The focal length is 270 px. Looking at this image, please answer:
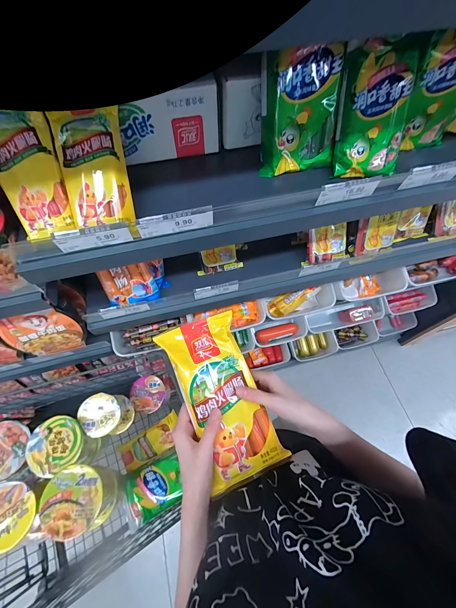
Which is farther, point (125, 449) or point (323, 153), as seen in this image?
point (125, 449)

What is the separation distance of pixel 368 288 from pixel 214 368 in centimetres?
67.0

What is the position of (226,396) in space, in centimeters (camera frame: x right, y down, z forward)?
(-0.2, 12.6, 36.7)

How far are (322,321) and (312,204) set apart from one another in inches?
33.29

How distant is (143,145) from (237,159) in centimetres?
17.0

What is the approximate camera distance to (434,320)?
3.903ft

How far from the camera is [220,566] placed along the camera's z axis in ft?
0.815

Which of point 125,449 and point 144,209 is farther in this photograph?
point 125,449

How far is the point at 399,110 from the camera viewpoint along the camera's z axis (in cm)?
41.4

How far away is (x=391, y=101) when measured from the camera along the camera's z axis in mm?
407

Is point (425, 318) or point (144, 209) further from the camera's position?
point (425, 318)

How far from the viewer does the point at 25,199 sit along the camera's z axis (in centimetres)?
37.9

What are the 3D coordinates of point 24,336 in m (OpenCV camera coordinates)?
(-0.455, 0.072, 0.602)

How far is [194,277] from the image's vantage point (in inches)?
25.64

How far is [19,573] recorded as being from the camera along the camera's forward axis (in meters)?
0.671

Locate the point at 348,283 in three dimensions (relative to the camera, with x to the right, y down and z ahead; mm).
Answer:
(378, -65, 848)

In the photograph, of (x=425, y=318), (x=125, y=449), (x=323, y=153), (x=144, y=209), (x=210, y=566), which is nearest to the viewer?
(x=210, y=566)

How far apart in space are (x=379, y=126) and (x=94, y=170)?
0.434 m

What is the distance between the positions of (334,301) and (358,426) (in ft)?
2.920

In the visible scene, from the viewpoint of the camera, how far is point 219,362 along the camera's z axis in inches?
14.84

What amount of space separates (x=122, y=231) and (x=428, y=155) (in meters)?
0.566

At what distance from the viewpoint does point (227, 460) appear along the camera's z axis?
354 millimetres

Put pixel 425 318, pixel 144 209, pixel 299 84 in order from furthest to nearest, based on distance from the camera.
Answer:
pixel 425 318
pixel 144 209
pixel 299 84
